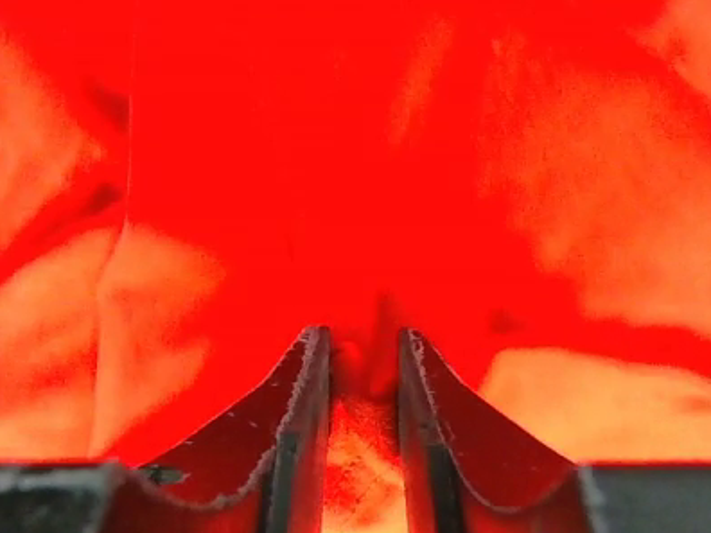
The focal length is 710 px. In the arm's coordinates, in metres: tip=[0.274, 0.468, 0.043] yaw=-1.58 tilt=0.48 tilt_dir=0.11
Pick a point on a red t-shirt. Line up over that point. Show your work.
Red t-shirt: at (507, 140)
Going straight down, the gripper lands at: (366, 312)
Gap right in the image ≈ 0.031 m
Gap up in the image ≈ 0.040 m
Image right, in the arm's axes = (cos(yaw), sin(yaw)) = (cos(-1.58), sin(-1.58)) = (-0.009, -1.000)
Image up, in the arm's axes = (-sin(yaw), cos(yaw)) = (1.000, -0.009)
Move = gap right × image right + gap up × image up = 0.031 × (-0.009, -1.000) + 0.040 × (1.000, -0.009) = (0.040, -0.031) m
New position = tip + move = (0.274, 0.468) + (0.040, -0.031) = (0.314, 0.437) m
Distance to move = √(0.040² + (-0.031)²) = 0.051 m
Already lined up (within 0.02 m)? 0.051 ≥ 0.02, so no
